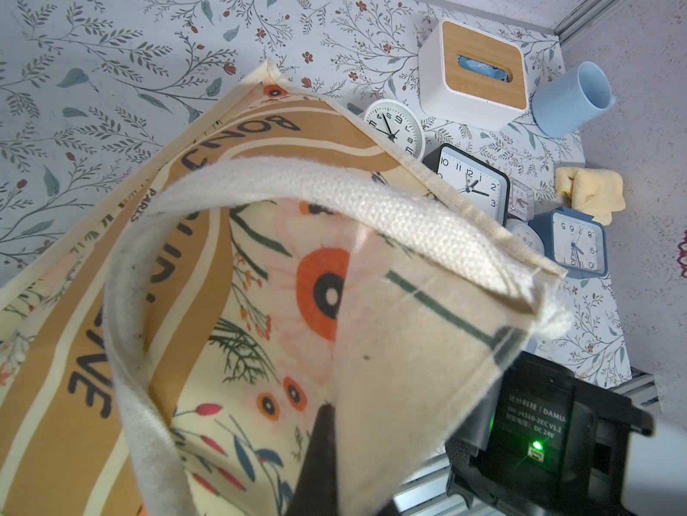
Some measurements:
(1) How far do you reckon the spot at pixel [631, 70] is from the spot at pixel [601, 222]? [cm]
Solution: 30.8 cm
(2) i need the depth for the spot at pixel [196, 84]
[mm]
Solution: 367 mm
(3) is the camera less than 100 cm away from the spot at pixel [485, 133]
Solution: yes
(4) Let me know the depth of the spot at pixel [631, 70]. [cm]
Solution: 59.7 cm
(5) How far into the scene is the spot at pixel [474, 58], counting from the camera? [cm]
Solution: 45.6 cm
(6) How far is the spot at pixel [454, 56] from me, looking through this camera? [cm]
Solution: 44.1 cm
